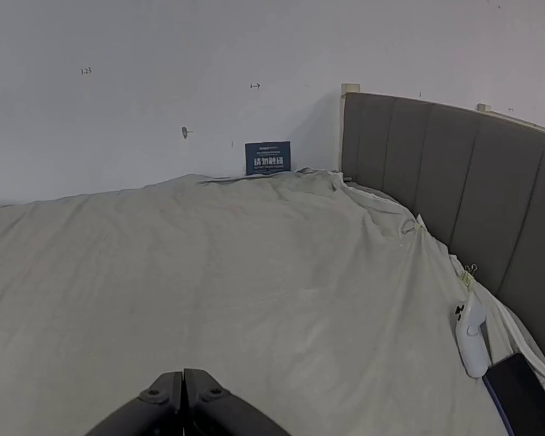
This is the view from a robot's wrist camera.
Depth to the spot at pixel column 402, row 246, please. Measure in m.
0.627m.
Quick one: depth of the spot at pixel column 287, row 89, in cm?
112.1cm.
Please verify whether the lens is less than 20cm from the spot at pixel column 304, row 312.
No.
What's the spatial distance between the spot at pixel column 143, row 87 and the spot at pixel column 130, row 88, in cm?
4.7cm.
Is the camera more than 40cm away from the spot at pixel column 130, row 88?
Yes.
